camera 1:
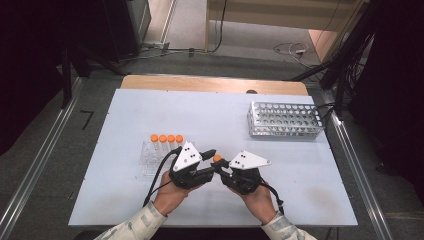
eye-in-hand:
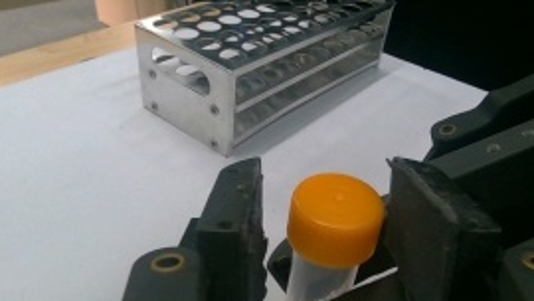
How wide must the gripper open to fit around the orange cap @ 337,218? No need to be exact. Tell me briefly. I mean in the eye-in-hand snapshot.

2 centimeters wide.

